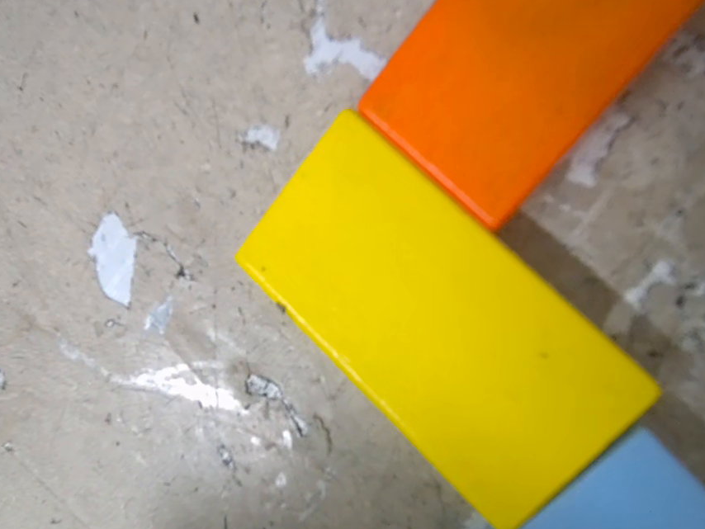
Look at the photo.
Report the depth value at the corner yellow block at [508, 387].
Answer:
Looks like 8.2 centimeters.
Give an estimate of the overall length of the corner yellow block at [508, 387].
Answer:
6.0 centimeters, roughly.
